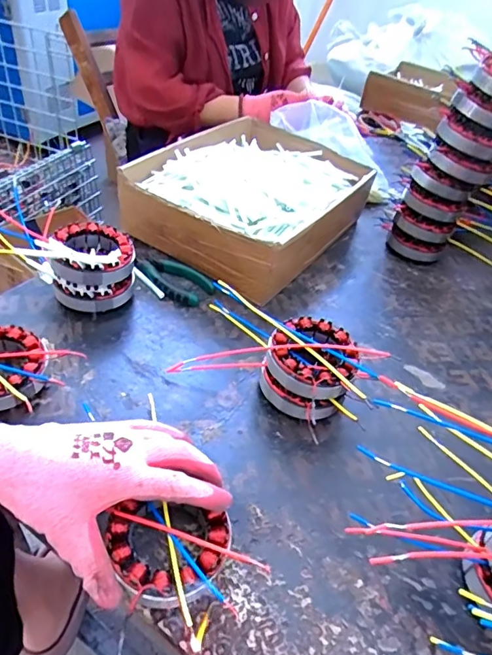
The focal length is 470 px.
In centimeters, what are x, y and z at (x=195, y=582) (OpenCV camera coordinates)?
(-3.4, 16.9, 31.3)

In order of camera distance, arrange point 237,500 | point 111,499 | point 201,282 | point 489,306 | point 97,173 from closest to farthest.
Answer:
point 111,499 < point 237,500 < point 201,282 < point 489,306 < point 97,173

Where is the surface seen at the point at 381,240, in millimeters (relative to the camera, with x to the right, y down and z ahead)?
(211, -135, 735)

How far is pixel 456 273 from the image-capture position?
699 mm

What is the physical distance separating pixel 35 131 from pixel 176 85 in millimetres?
616

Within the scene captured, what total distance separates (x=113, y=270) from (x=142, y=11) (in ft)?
2.03

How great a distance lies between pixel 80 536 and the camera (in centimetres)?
30.0

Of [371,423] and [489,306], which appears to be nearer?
[371,423]

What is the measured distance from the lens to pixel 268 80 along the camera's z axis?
1.06 m

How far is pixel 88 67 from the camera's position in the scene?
1.09 meters

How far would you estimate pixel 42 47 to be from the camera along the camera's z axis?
46.62 inches

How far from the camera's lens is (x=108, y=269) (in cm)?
48.4

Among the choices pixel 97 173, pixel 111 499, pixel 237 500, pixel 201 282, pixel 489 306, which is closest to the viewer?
pixel 111 499

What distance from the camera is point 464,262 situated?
2.375 feet

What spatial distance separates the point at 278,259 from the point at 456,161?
0.918 feet

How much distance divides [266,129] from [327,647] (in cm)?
70.7

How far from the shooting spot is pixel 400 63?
1.26 m

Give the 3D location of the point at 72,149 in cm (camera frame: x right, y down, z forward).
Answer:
(-45.5, -46.8, 124.2)

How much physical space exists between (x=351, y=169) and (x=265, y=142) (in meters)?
0.14

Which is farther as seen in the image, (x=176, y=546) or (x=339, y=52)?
(x=339, y=52)

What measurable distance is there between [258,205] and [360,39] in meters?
1.19

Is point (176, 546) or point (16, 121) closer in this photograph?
point (176, 546)

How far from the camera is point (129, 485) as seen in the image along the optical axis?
12.05 inches
